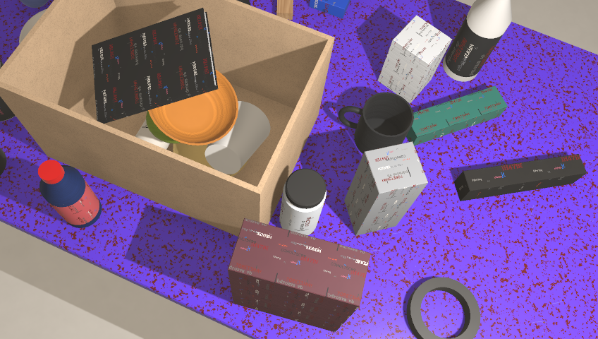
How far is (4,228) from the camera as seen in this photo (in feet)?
4.950

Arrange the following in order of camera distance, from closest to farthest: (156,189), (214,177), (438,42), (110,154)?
1. (214,177)
2. (110,154)
3. (156,189)
4. (438,42)

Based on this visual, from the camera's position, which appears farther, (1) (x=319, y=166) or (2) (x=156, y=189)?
(1) (x=319, y=166)

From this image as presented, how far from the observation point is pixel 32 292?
4.741 feet

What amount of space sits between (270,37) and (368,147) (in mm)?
249

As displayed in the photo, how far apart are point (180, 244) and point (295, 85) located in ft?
1.040

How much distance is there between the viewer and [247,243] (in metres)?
0.658

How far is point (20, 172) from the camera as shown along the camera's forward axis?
0.897 meters

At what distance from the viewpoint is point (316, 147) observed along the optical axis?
0.956 m

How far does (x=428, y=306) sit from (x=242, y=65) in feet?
1.608

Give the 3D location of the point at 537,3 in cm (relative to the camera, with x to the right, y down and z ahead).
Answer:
(85.3, -59.2, 198.3)

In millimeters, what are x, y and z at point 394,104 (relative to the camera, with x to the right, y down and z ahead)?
(161, -109, 933)

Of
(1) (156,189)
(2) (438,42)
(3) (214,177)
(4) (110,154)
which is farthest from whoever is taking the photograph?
(2) (438,42)

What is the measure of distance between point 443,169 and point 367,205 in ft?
0.760

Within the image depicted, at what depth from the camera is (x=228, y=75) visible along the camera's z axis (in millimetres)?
972

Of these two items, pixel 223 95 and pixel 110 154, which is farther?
pixel 223 95

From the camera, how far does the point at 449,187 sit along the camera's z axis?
944 millimetres

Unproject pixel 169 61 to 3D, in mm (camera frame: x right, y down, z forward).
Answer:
(-179, -149, 764)

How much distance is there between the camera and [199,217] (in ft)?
2.852

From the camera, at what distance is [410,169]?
74.4cm

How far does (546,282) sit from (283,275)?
484mm

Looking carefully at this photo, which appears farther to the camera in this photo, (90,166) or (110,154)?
(90,166)

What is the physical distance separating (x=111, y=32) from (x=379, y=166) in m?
0.522
